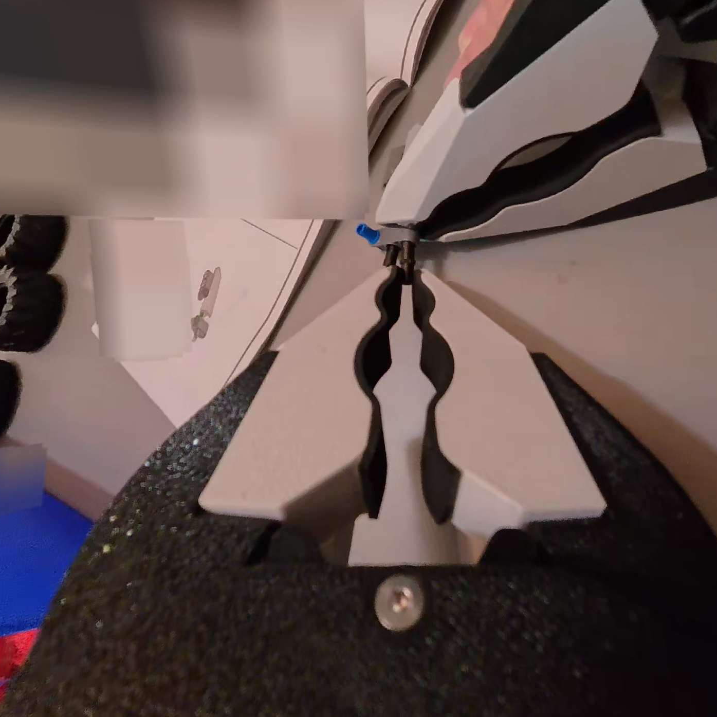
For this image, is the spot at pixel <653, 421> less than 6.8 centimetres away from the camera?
No.
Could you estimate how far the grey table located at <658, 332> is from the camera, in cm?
It's roughly 11.8 centimetres from the lens.
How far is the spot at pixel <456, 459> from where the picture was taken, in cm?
Somewhere near 7.2 centimetres.
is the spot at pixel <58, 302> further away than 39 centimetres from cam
No.
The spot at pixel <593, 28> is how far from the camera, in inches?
2.9 inches or so.
